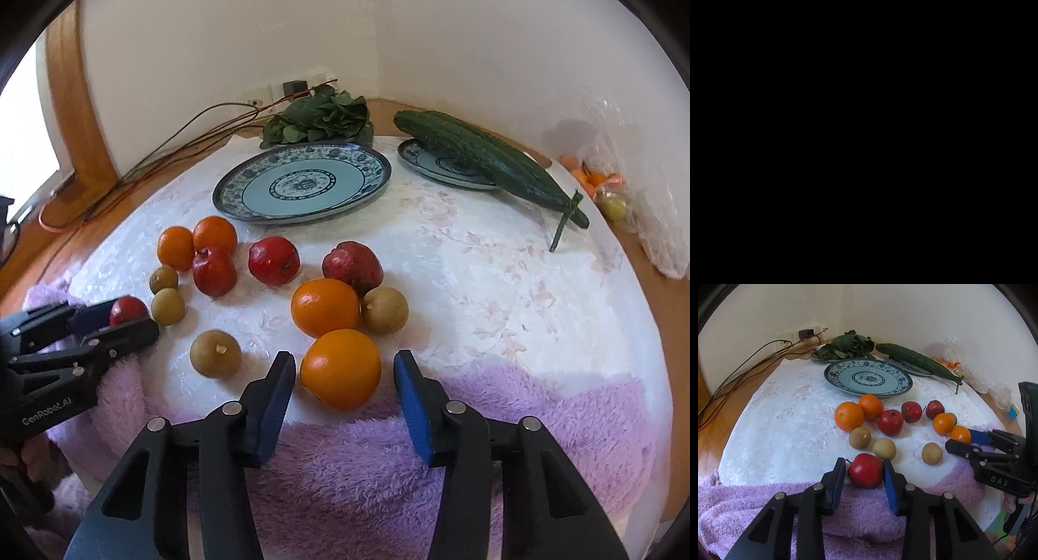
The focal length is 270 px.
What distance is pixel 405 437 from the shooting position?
99 mm

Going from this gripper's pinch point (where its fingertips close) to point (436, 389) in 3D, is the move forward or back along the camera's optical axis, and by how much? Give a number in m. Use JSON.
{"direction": "back", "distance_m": 0.043}

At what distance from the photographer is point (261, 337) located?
0.143m

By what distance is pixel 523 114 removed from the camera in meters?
0.344

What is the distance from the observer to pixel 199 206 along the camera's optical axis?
0.250 meters

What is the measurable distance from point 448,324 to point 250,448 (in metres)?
0.119

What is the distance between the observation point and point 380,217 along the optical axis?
0.686 ft

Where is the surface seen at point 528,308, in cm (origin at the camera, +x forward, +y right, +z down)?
(14.3, 11.9, 1.3)

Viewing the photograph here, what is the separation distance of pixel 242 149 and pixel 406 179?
0.291 metres

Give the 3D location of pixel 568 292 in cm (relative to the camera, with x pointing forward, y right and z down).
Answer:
(14.7, 16.7, 0.2)

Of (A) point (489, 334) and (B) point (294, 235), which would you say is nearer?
(A) point (489, 334)

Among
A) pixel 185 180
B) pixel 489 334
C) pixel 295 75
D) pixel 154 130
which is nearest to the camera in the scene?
pixel 489 334

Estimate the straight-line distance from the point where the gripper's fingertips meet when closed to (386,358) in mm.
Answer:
20

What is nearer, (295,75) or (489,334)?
(489,334)

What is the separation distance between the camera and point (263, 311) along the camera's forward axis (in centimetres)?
15.5

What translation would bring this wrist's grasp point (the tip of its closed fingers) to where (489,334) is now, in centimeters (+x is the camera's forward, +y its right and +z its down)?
(0.5, 8.1, -1.0)

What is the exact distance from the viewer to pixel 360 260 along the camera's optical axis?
140 millimetres

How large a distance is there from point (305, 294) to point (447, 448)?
0.302ft

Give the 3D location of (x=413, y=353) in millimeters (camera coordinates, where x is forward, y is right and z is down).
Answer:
(132, 36, 33)

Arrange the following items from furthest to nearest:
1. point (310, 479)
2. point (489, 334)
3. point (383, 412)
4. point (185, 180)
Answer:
point (185, 180) > point (489, 334) > point (383, 412) > point (310, 479)

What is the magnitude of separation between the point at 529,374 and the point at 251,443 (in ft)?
0.451

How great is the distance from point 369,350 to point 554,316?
133 mm

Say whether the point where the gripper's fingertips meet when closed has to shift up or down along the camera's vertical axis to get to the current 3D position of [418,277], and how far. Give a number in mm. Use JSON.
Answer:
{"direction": "up", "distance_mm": 44}

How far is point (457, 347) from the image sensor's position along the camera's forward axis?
0.131 metres

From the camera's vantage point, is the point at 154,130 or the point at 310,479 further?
the point at 154,130

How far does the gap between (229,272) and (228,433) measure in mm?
114

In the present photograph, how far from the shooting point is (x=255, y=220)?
0.189m
